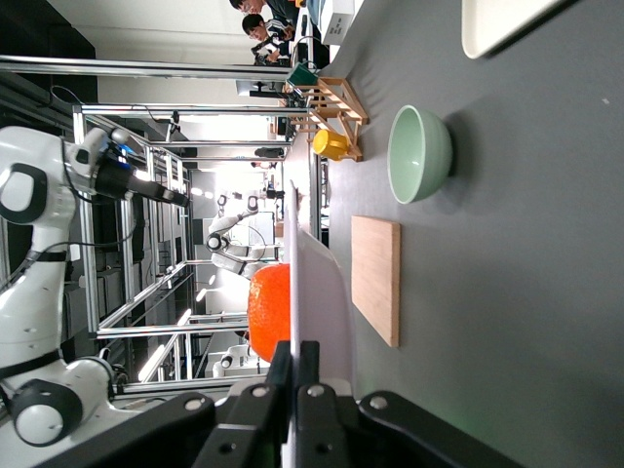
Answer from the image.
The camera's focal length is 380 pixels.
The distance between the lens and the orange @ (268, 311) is 22.1cm.
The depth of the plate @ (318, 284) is 19.2cm.
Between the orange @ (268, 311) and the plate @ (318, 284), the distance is 4.5cm.
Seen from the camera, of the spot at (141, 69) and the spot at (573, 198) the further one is the spot at (141, 69).
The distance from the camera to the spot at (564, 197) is 31.7cm.
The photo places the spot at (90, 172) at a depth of 69.6cm.
